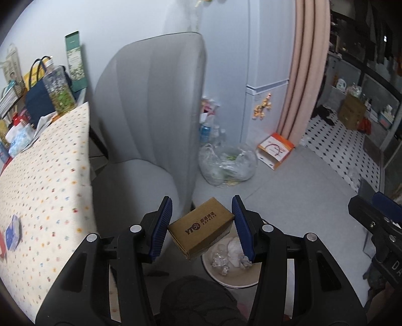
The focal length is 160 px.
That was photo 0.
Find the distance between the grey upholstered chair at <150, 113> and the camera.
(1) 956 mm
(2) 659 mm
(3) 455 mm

(3) 455 mm

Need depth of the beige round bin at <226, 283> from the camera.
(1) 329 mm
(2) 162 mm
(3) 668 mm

(1) 329 mm

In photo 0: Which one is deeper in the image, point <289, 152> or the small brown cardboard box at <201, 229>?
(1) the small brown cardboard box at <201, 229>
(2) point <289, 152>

(2) point <289, 152>

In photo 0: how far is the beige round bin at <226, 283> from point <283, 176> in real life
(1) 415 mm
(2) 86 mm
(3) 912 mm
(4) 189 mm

(3) 912 mm

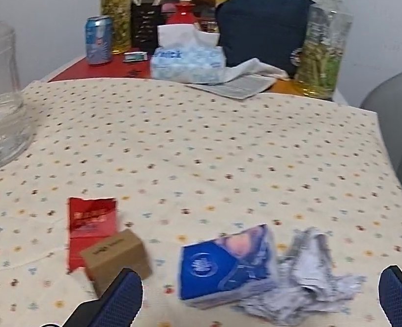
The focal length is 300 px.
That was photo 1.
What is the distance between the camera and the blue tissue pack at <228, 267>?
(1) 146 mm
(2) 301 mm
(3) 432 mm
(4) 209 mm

(4) 209 mm

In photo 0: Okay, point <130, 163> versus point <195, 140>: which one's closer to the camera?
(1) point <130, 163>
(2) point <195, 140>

(2) point <195, 140>

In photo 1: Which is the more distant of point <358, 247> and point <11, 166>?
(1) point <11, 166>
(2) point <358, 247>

(1) point <11, 166>

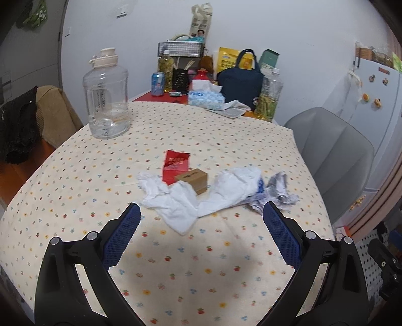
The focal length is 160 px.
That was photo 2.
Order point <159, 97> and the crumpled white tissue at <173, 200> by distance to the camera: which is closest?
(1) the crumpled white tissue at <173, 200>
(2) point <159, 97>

(1) the crumpled white tissue at <173, 200>

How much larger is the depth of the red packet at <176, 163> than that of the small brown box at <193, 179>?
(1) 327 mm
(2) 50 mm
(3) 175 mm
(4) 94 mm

(2) 50 mm

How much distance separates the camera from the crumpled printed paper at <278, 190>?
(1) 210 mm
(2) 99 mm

(1) 210 mm

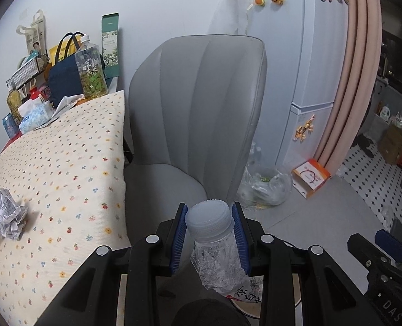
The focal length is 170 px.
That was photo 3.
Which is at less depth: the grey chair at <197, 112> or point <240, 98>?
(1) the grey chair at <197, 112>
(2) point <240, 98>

(2) point <240, 98>

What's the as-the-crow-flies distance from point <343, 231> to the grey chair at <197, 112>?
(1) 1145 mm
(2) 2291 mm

(1) 1145 mm

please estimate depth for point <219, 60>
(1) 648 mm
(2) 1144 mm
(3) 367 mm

(3) 367 mm

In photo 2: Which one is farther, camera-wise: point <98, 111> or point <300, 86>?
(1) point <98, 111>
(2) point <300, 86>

(2) point <300, 86>

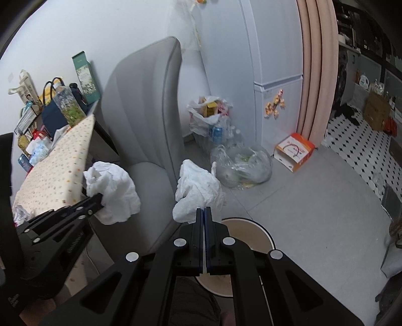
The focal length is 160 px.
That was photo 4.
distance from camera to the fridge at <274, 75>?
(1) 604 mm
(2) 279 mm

(1) 604 mm

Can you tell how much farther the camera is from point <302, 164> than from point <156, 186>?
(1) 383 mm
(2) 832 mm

(1) 383 mm

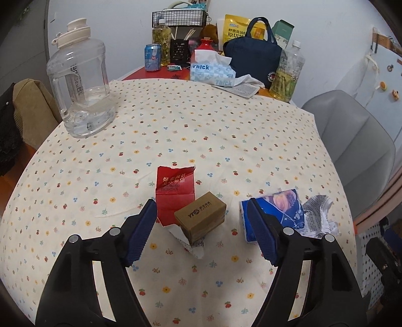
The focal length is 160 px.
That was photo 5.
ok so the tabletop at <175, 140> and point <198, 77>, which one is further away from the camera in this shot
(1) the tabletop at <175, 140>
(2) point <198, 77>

(2) point <198, 77>

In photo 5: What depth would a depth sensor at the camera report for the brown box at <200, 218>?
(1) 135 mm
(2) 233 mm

(1) 135 mm

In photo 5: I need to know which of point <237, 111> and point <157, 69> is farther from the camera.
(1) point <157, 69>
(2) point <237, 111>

(1) point <157, 69>

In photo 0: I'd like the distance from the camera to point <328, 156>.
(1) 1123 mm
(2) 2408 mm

(1) 1123 mm

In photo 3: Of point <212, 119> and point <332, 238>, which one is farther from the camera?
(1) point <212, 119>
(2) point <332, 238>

(2) point <332, 238>

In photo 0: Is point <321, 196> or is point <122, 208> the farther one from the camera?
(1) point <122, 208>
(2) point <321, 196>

(2) point <321, 196>

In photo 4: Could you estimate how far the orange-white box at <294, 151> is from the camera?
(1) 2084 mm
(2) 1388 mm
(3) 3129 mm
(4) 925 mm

(4) 925 mm

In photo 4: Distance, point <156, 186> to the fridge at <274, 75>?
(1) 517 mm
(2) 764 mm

(2) 764 mm

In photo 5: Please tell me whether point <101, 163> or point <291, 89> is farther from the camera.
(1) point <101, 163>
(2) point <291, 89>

(2) point <291, 89>

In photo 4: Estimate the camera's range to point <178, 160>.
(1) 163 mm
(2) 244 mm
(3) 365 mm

(3) 365 mm

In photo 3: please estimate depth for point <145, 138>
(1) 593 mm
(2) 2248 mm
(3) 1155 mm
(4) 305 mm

(1) 593 mm

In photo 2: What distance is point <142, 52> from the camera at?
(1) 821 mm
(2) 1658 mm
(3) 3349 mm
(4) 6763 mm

(1) 821 mm

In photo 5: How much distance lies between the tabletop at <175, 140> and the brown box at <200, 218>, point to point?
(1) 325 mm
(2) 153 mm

(2) 153 mm

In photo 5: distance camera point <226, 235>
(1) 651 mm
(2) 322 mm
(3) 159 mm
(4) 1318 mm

(3) 159 mm

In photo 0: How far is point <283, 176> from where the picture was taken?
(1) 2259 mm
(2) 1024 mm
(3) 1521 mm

(2) 1024 mm

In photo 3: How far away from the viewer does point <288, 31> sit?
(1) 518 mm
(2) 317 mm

(1) 518 mm

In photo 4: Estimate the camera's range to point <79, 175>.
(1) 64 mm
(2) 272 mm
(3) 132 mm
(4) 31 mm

(2) 272 mm

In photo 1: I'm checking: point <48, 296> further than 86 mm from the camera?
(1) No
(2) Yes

(2) Yes

